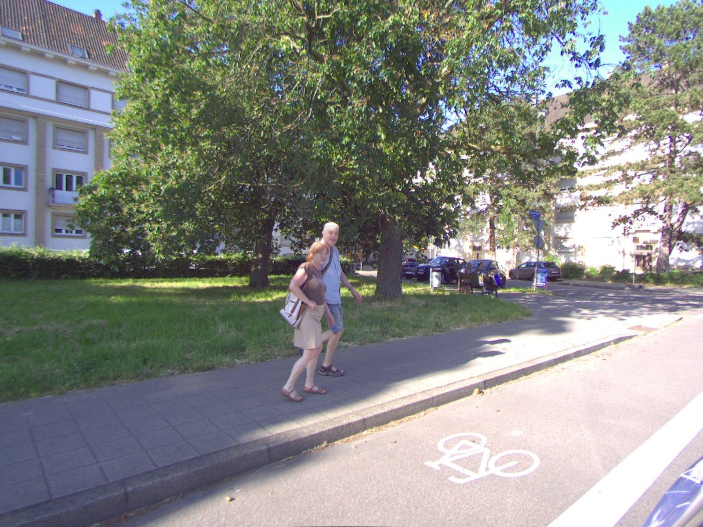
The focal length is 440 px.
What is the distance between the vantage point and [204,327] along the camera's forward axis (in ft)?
23.5

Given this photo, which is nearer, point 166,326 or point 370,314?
point 166,326

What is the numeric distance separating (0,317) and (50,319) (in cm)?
139

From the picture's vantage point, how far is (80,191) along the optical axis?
12107 millimetres

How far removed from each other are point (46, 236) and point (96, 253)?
77.7 feet

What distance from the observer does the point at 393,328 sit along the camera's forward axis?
7960mm

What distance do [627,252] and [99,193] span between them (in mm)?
45560

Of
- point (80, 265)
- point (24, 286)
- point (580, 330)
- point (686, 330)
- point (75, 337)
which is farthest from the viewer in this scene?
point (80, 265)

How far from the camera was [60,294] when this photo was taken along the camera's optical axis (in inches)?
468

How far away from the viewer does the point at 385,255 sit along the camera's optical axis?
12.6 metres

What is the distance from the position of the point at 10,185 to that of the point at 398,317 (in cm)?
3304

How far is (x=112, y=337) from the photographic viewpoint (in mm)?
6354

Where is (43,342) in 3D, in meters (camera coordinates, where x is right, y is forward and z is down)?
(-4.10, 5.76, 1.01)

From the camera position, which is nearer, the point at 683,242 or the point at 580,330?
the point at 580,330

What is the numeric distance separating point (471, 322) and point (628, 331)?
11.0ft

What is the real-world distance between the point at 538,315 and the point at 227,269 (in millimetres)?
17321

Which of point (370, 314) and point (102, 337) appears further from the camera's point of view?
point (370, 314)

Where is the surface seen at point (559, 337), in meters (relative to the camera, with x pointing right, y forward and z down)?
(3.77, 7.99, 1.29)

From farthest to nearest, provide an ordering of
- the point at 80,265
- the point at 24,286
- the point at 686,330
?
the point at 80,265 → the point at 24,286 → the point at 686,330

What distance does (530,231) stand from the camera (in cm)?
4459

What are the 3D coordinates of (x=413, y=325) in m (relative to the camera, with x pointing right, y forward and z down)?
(1.20, 8.45, 1.15)

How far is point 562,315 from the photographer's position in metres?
10.9

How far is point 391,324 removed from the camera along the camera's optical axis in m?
8.30
